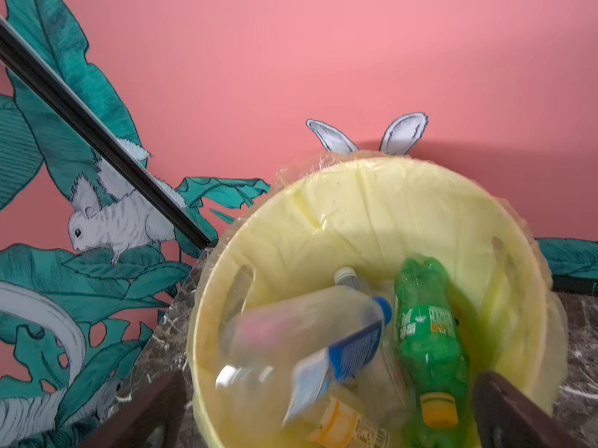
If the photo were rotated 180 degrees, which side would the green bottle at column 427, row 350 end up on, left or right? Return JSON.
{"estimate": "left"}

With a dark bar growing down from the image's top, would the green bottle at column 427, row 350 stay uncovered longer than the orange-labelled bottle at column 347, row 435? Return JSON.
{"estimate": "no"}

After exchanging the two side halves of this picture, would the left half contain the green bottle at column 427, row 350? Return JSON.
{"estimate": "yes"}

